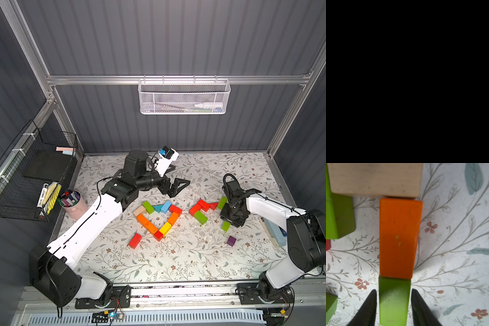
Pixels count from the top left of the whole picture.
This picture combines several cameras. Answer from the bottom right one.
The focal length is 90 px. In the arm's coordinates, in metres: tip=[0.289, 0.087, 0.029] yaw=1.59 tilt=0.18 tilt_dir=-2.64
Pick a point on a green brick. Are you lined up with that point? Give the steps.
Green brick: pixel (394, 301)
Going straight down, the gripper lands at: (396, 295)
Error right in the picture ≈ -0.001 m
Error up in the picture ≈ 0.000 m
Picture right, in the arm's axes = (cos(yaw), sin(yaw)) = (cos(1.59), sin(1.59)) = (-0.019, 1.000)
Picture up, in the arm's axes = (-sin(yaw), cos(yaw)) = (-1.000, -0.019)
Move = error right · picture right + error up · picture up = -0.001 · (-0.019, 1.000) + 0.000 · (-1.000, -0.019) = (0.000, -0.001) m
Goal = tip + move = (0.289, 0.087) + (0.000, -0.001) = (0.289, 0.086) m
Distance to move = √(0.000² + (-0.001)²) = 0.001 m
Lined up (within 0.02 m)? 0.001 < 0.02, so yes
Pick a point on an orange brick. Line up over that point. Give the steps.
Orange brick: pixel (399, 239)
Going straight down, the gripper lands at: (396, 295)
Error right in the picture ≈ 0.003 m
Error up in the picture ≈ 0.058 m
Picture right, in the arm's axes = (cos(yaw), sin(yaw)) = (cos(1.59), sin(1.59)) = (-0.019, 1.000)
Picture up, in the arm's axes = (-sin(yaw), cos(yaw)) = (-1.000, -0.019)
Move = error right · picture right + error up · picture up = 0.003 · (-0.019, 1.000) + 0.058 · (-1.000, -0.019) = (-0.058, 0.002) m
Goal = tip + move = (0.289, 0.087) + (-0.058, 0.002) = (0.231, 0.089) m
Distance to move = √((-0.058)² + 0.002²) = 0.058 m
Lined up before moving (within 0.02 m)? 0.058 ≥ 0.02, so no
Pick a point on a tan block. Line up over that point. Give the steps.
Tan block: pixel (376, 178)
Going straight down, the gripper lands at: (396, 295)
Error right in the picture ≈ -0.011 m
Error up in the picture ≈ 0.095 m
Picture right, in the arm's axes = (cos(yaw), sin(yaw)) = (cos(1.59), sin(1.59)) = (-0.019, 1.000)
Picture up, in the arm's axes = (-sin(yaw), cos(yaw)) = (-1.000, -0.019)
Move = error right · picture right + error up · picture up = -0.011 · (-0.019, 1.000) + 0.095 · (-1.000, -0.019) = (-0.095, -0.013) m
Goal = tip + move = (0.289, 0.087) + (-0.095, -0.013) = (0.194, 0.074) m
Distance to move = √((-0.095)² + (-0.013)²) = 0.096 m
Lined up before moving (within 0.02 m)? 0.096 ≥ 0.02, so no
